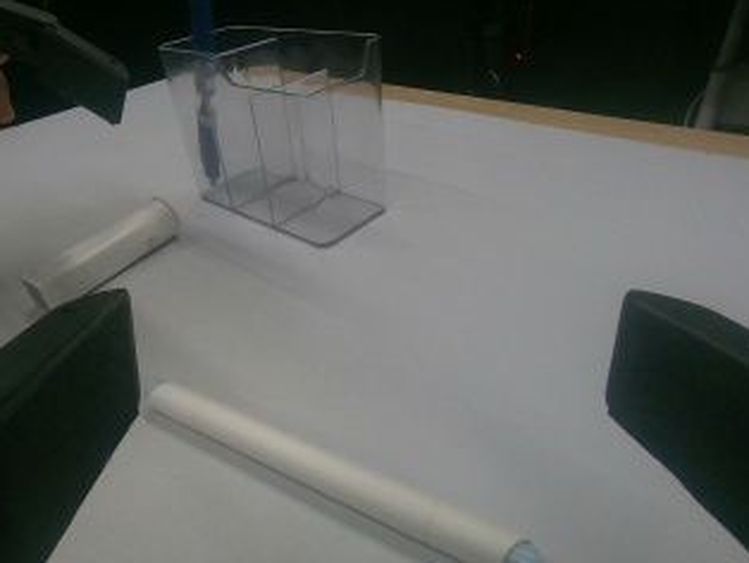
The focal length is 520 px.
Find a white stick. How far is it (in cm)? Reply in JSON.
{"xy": [471, 540], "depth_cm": 13.9}
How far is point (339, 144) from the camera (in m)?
0.272
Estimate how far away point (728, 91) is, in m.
1.364
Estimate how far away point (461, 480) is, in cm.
16.7
